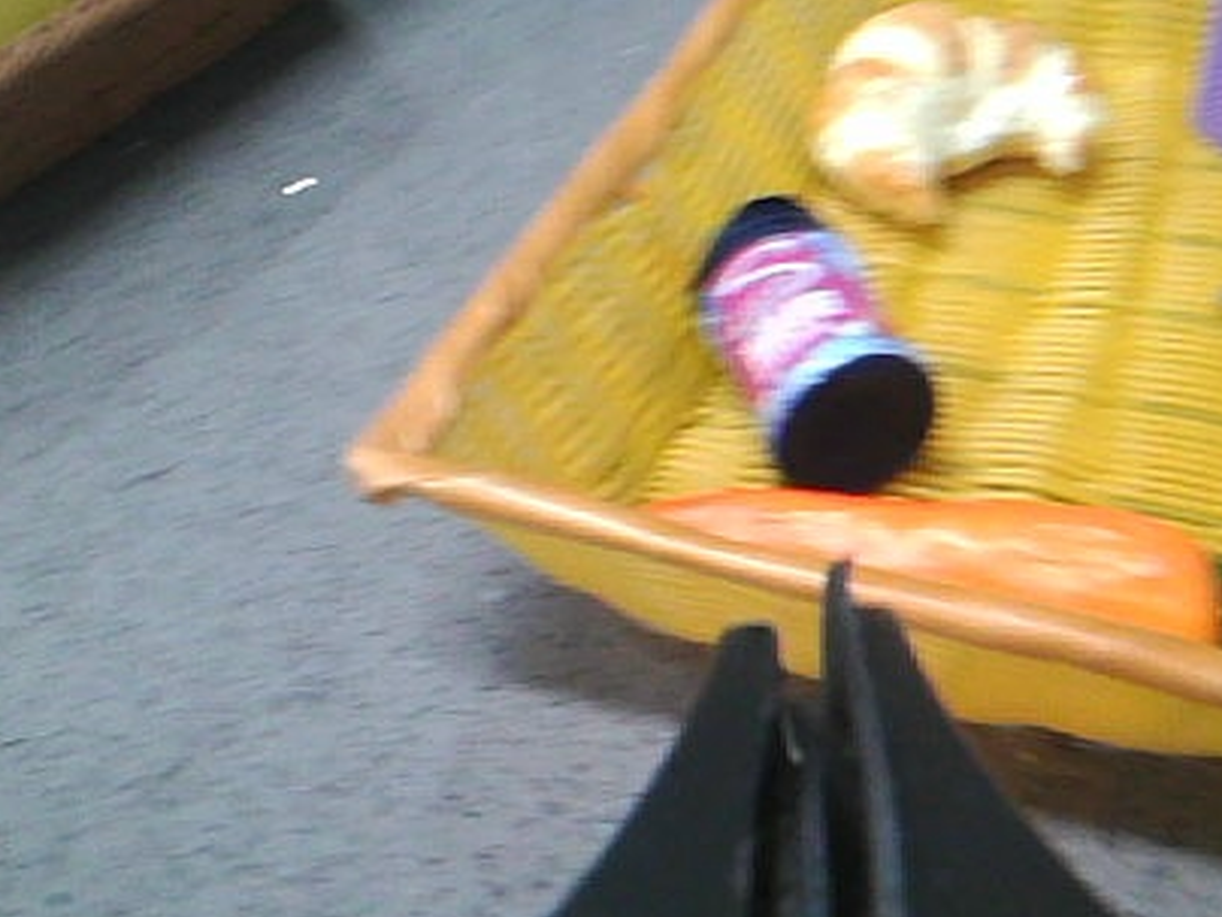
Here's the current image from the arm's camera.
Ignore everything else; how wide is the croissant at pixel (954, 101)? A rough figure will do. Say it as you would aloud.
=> Four inches
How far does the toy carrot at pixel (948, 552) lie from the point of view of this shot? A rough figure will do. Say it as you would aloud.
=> Thirteen inches
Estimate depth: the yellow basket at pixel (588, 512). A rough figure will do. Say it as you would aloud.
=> Twelve inches
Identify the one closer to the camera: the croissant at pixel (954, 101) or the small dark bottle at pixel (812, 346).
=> The small dark bottle
